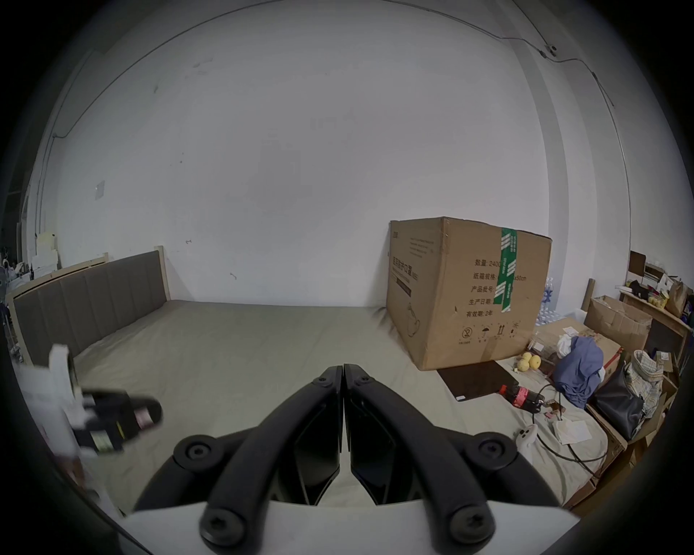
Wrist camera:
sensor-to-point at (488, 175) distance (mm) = 1039
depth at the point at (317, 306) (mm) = 1165
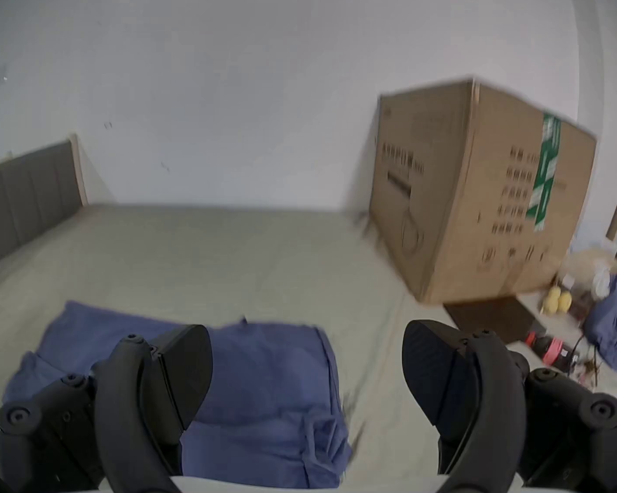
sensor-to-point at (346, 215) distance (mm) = 1020
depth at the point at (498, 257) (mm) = 492
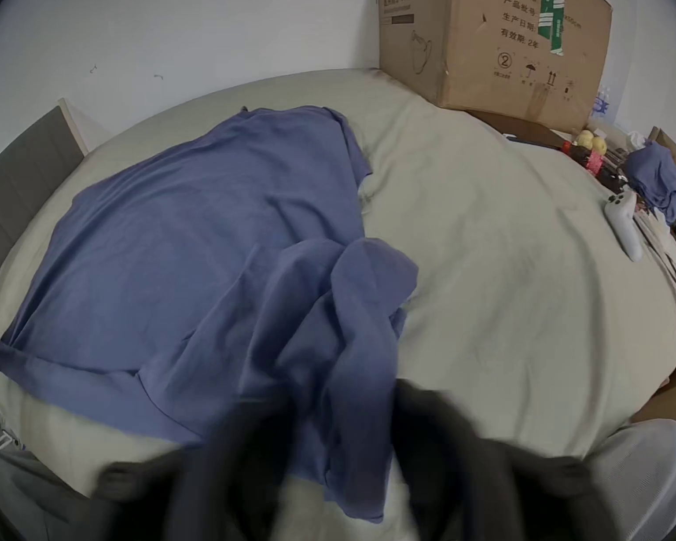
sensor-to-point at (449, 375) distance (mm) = 143
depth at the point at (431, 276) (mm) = 187
